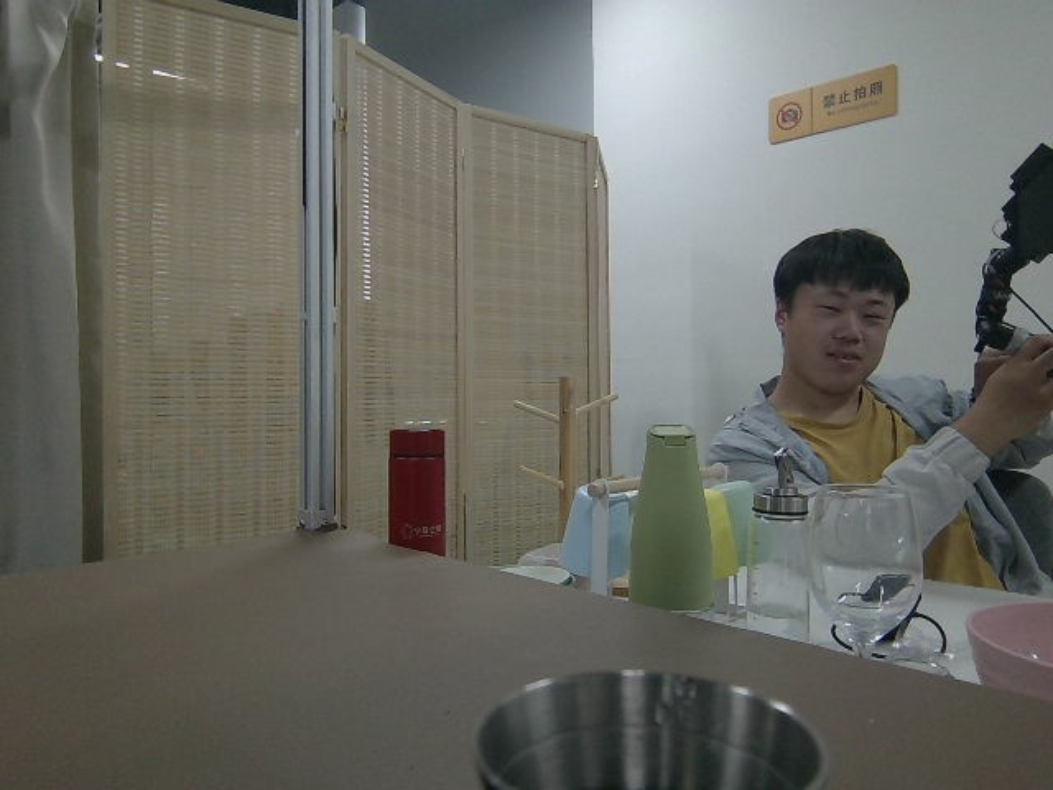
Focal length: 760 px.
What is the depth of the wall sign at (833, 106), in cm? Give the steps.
True size ≈ 15.5 cm
Edge pixels: (827, 82), (839, 128)
Apparent size = √((839 − 827)² + (128 − 82)²) = 48 px
Distance from the camera = focal length × true size / apparent size = 760 × 15.5 / 48 = 245.4 cm
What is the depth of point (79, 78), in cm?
124.8
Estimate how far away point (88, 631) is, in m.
0.53
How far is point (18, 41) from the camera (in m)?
1.14
